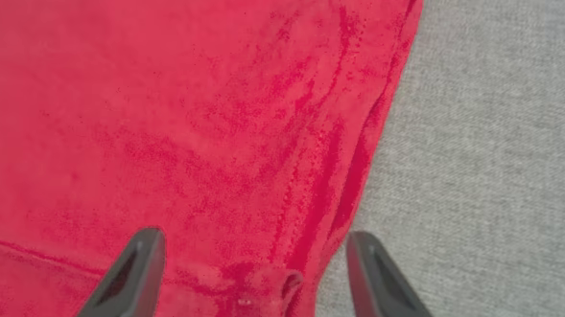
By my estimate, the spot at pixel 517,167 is 15.4 centimeters from the camera.
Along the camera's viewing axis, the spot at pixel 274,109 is 16.7 centimeters out.
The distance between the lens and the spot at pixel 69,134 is 16.6 centimeters.
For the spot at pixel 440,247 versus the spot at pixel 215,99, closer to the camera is the spot at pixel 440,247.
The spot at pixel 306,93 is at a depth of 16.9 centimeters.
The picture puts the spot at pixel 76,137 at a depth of 16.5 centimeters.
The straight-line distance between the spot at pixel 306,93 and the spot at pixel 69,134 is 8.6 centimeters.
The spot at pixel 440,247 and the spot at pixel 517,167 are 3.8 centimeters apart.
